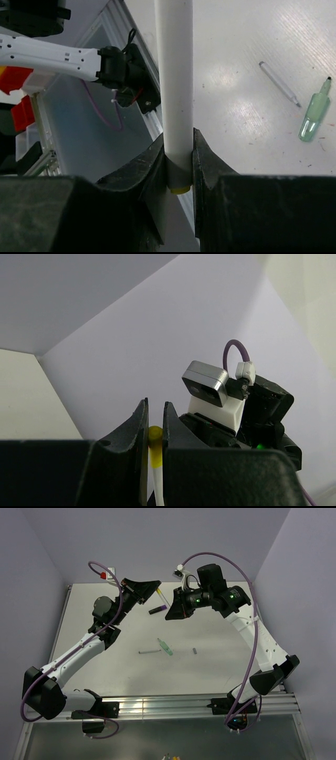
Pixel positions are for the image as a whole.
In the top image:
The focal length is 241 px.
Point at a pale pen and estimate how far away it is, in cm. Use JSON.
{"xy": [173, 69], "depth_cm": 8.6}
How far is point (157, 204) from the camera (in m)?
0.084
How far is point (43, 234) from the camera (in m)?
0.030
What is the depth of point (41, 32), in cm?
23.8
